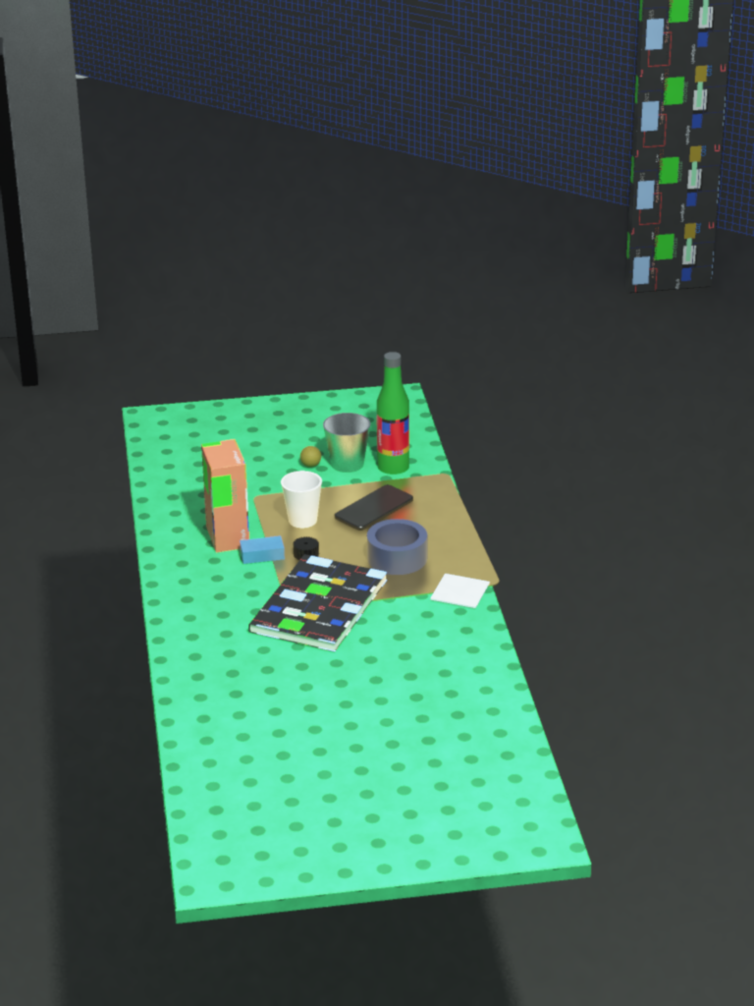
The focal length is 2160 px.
Can you estimate how wide the bottle actually is in feet?
0.2 ft
i need the depth for the phone
Measure in feet.
12.7 ft
Camera distance of the cup near <347, 440> in feet?
13.0 ft
